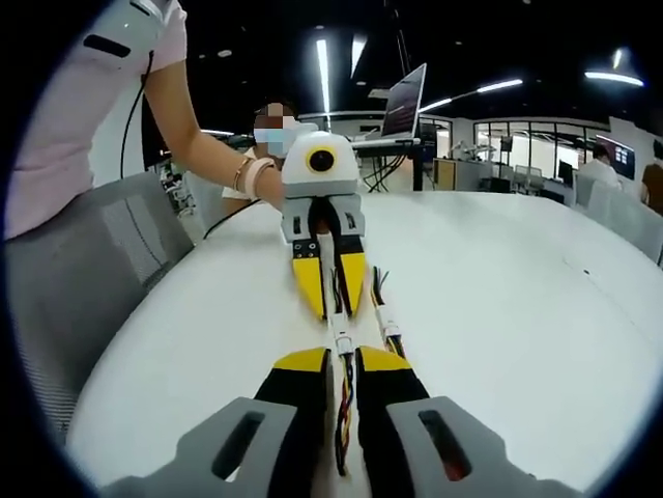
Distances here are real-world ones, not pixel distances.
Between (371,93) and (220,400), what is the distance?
18.979ft

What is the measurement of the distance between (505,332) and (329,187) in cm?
20.4

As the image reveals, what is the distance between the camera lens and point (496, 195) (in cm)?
58.5

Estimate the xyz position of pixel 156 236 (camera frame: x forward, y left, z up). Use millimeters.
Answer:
(253, 280, 28)

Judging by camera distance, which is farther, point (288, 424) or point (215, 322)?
point (215, 322)

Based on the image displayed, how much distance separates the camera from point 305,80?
3.401 m

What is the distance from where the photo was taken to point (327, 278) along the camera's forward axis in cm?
20.7

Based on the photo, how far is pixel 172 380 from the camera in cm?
10.1

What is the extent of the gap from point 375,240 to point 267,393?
9.87 inches

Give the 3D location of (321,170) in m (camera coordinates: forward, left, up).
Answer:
(0.197, 0.016, 0.079)

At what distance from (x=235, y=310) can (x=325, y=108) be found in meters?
6.244

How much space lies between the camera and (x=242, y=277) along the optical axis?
22.6 cm

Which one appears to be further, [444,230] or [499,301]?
[444,230]

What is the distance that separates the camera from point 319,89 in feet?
12.977

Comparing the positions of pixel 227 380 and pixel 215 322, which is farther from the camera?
pixel 215 322

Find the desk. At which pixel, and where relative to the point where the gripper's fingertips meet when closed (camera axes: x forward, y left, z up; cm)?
(497,301), offset (2.6, -13.0, 1.3)

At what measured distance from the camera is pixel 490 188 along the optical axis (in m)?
3.788

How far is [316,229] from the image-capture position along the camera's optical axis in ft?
0.777
